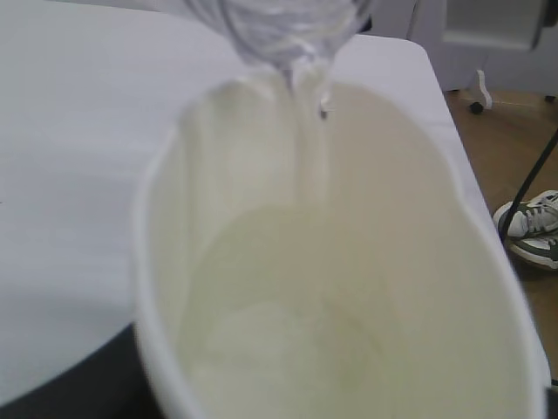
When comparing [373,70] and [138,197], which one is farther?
[373,70]

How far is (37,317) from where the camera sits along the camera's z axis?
0.630 ft

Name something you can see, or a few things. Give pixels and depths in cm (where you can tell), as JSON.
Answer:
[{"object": "thin black pole", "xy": [528, 184]}, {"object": "caster wheel", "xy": [479, 105], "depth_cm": 167.1}]

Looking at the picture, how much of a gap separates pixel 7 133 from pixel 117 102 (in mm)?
77

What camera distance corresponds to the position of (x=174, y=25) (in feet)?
1.478

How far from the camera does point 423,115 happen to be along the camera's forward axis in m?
0.346

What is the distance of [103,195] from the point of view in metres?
0.254

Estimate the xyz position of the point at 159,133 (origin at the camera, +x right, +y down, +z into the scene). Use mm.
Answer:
(-85, -44, 305)

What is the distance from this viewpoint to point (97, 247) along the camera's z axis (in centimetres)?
22.4

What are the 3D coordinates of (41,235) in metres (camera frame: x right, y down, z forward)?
(-0.125, 0.021, 0.228)

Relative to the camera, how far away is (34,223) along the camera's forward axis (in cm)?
23.4

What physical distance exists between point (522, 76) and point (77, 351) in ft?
6.209

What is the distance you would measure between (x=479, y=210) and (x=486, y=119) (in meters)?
1.552

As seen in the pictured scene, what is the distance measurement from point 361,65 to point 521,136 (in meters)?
1.397

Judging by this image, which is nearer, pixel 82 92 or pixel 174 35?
pixel 82 92

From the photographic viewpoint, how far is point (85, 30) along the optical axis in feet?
1.390

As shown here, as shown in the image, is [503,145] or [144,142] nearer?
[144,142]

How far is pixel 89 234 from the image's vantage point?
0.230 metres
